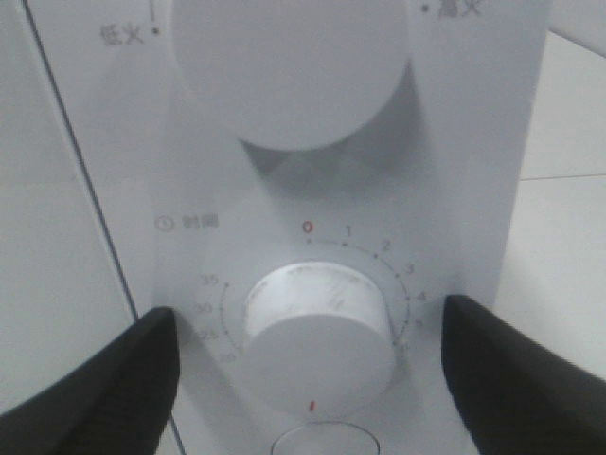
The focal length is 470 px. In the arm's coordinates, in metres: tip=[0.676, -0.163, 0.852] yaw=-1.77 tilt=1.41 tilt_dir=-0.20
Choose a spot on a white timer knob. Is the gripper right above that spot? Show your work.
White timer knob: at (317, 342)
Spot straight below the gripper: (303, 333)
Offset right in the picture ≈ 0.003 m
Offset up in the picture ≈ -0.012 m
Picture right, in the arm's axes = (cos(yaw), sin(yaw)) = (cos(-1.77), sin(-1.77)) = (-0.198, -0.980)
Picture up, in the arm's axes = (-sin(yaw), cos(yaw)) = (0.980, -0.198)
Move = offset right × picture right + offset up × picture up = 0.003 × (-0.198, -0.980) + (-0.012) × (0.980, -0.198) = (-0.012, -0.001) m
Goal = tip + move = (0.676, -0.163) + (-0.012, -0.001) = (0.664, -0.164) m
Length of the move = √((-0.012)² + (-0.001)²) = 0.012 m
Lined up (within 0.02 m)? 0.012 < 0.02, so yes
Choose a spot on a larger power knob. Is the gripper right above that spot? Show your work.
Larger power knob: at (289, 66)
Spot straight below the gripper: (303, 333)
Offset right in the picture ≈ -0.004 m
Offset up in the picture ≈ -0.013 m (as if seen from straight overhead; perspective puts the point's pixel above the landing spot)
Picture right, in the arm's axes = (cos(yaw), sin(yaw)) = (cos(-1.77), sin(-1.77)) = (-0.198, -0.980)
Picture up, in the arm's axes = (-sin(yaw), cos(yaw)) = (0.980, -0.198)
Move = offset right × picture right + offset up × picture up = -0.004 × (-0.198, -0.980) + (-0.013) × (0.980, -0.198) = (-0.012, 0.006) m
Goal = tip + move = (0.676, -0.163) + (-0.012, 0.006) = (0.664, -0.157) m
Length of the move = √((-0.012)² + 0.006²) = 0.013 m
Lined up (within 0.02 m)? 0.013 < 0.02, so yes
